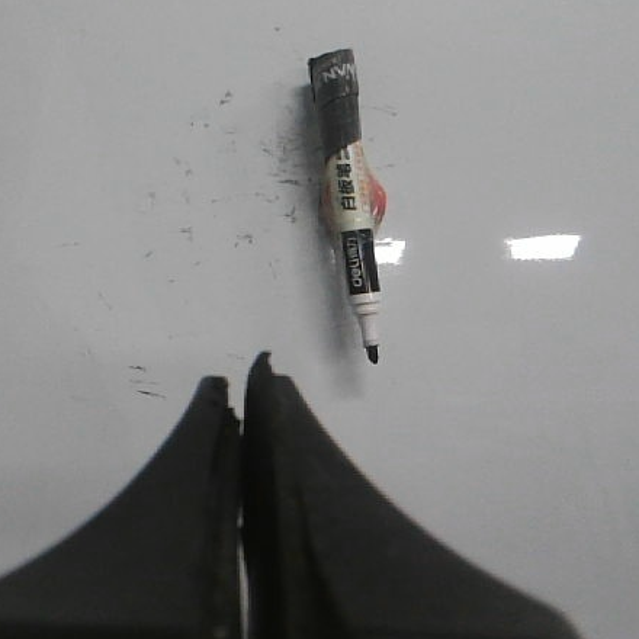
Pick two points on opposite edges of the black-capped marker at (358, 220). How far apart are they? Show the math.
Real size ~ 13.6 cm
Endpoints: (332, 52), (379, 356)
Size in the image = sqrt((379 - 332)**2 + (356 - 52)**2) = 308 px
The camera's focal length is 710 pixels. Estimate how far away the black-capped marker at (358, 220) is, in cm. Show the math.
Distance = focal length * real size / size in the image = 710 * 13.6 / 308 = 31.4 cm
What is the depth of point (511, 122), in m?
0.336
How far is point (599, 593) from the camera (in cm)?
32.6
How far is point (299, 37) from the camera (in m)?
0.342
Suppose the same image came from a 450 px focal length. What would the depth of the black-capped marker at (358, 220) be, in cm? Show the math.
Distance = focal length * real size / size in the image = 450 * 13.6 / 308 = 19.9 cm
